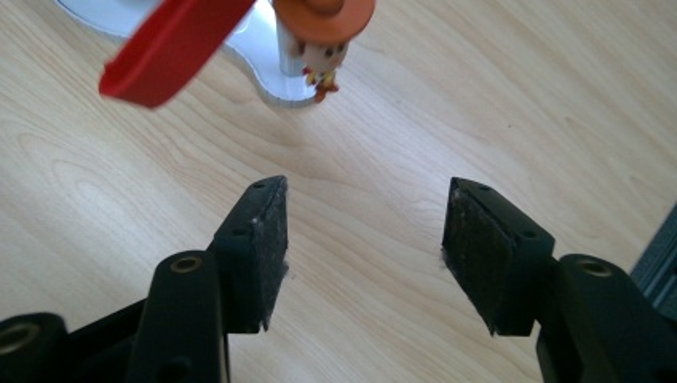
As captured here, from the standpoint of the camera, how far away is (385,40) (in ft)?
0.91

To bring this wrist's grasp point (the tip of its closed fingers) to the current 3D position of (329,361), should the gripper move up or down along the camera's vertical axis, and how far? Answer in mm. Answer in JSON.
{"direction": "down", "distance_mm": 123}

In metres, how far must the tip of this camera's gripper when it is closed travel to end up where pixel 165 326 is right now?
0.07

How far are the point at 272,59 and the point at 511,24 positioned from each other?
0.663 feet

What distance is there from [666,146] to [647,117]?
0.100ft

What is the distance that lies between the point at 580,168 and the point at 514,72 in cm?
9.9

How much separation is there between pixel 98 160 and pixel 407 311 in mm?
257

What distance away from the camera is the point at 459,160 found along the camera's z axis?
11.03 inches

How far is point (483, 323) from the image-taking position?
0.912ft

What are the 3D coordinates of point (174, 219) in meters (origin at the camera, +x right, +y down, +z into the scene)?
(-0.119, 0.021, 0.253)

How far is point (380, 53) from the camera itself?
278 millimetres

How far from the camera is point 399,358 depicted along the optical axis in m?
0.27

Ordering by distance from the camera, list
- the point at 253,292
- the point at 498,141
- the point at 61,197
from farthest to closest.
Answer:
the point at 498,141 → the point at 61,197 → the point at 253,292

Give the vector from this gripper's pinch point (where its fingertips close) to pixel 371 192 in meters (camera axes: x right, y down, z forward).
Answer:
(0.017, -0.006, 0.158)

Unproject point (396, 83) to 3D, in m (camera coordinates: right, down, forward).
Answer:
(0.047, -0.086, 0.278)

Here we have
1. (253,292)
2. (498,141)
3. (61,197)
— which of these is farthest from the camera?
(498,141)

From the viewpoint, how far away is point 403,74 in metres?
0.28

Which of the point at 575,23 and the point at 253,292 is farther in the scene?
the point at 575,23

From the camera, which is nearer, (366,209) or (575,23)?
(366,209)

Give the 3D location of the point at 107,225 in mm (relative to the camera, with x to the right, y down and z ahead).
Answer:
(-165, 25, 248)

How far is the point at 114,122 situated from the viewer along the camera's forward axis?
0.25 meters

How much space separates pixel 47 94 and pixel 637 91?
0.47 meters

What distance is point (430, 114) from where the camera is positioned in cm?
27.9

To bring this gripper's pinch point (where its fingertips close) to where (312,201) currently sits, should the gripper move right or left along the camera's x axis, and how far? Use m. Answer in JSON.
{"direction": "left", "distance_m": 0.028}

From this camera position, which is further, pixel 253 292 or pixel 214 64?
pixel 214 64

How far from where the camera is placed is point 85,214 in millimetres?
247

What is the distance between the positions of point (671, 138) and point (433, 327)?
0.27 meters
